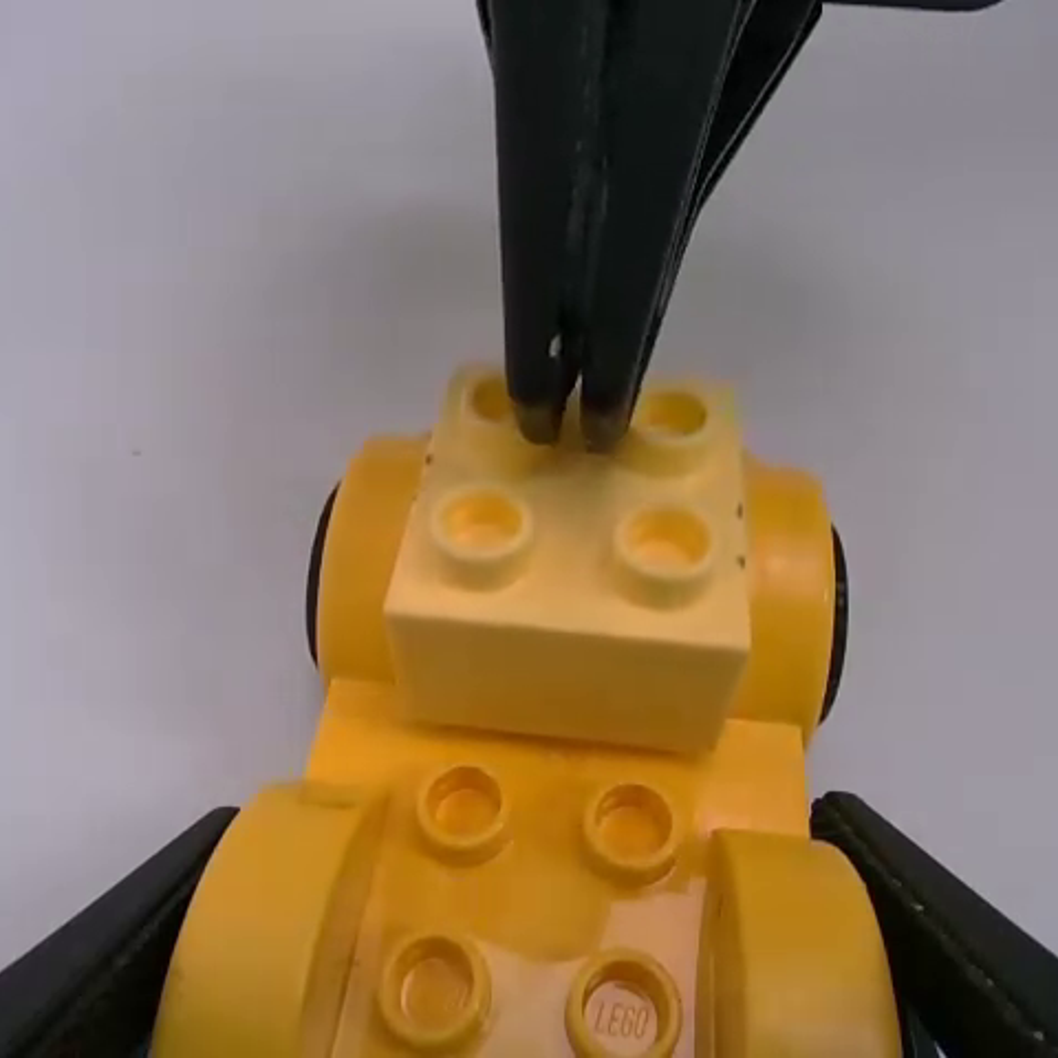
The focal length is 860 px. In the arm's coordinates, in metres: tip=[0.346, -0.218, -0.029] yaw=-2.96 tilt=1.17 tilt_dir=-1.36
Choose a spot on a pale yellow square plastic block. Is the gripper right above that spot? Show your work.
Pale yellow square plastic block: pixel (571, 596)
Going straight down, the gripper lands at: (528, 849)
Offset right in the image ≈ 0.006 m
Offset up in the image ≈ 0.012 m
Image right, in the arm's axes = (cos(yaw), sin(yaw)) = (cos(-2.96), sin(-2.96)) = (-0.984, -0.181)
Image up, in the arm's axes = (-sin(yaw), cos(yaw)) = (0.181, -0.984)
Move = offset right × image right + offset up × image up = 0.006 × (-0.984, -0.181) + 0.012 × (0.181, -0.984) = (-0.004, -0.013) m
Target = tip + move = (0.346, -0.218) + (-0.004, -0.013) = (0.342, -0.231) m
Length of the move = √((-0.004)² + (-0.013)²) = 0.014 m
Lined up (within 0.02 m)? 0.014 < 0.02, so yes
